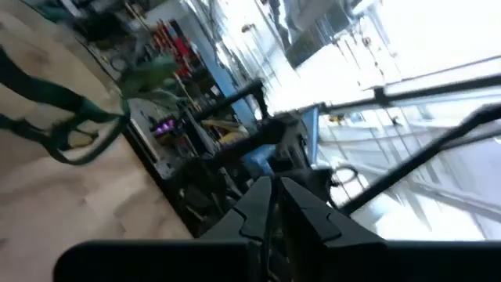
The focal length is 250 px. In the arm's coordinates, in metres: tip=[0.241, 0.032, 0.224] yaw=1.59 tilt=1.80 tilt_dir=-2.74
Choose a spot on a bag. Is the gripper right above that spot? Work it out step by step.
Bag: pixel (73, 122)
Spot straight below the gripper: below the picture
Offset right in the picture ≈ -0.131 m
Offset up in the picture ≈ 0.110 m
Picture right, in the arm's axes = (cos(yaw), sin(yaw)) = (cos(1.59), sin(1.59)) = (-0.019, 1.000)
Picture up, in the arm's axes = (-sin(yaw), cos(yaw)) = (-1.000, -0.019)
Move = offset right * picture right + offset up * picture up = -0.131 * (-0.019, 1.000) + 0.110 * (-1.000, -0.019) = (-0.108, -0.133) m
New position = tip + move = (0.241, 0.032) + (-0.108, -0.133) = (0.133, -0.101) m
Length of the move = sqrt((-0.108)^2 + (-0.133)^2) = 0.171 m
Lined up (within 0.02 m)? 0.171 >= 0.02, so no
